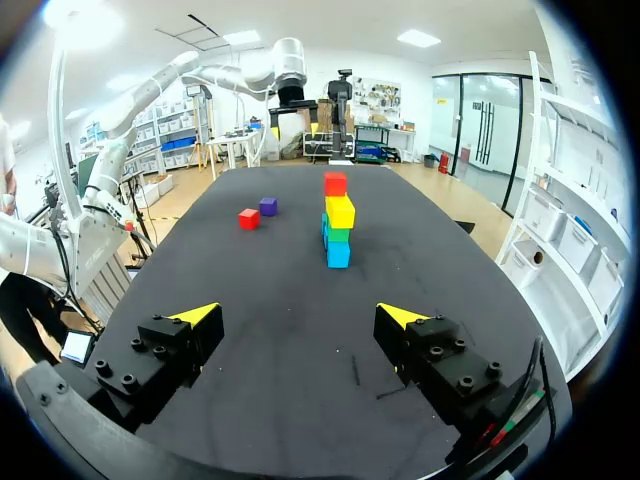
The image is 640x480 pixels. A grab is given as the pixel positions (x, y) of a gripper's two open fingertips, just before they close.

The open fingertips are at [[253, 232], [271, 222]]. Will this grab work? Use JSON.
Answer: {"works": false, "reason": "misses"}

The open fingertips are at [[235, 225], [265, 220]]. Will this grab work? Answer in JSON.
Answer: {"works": true}

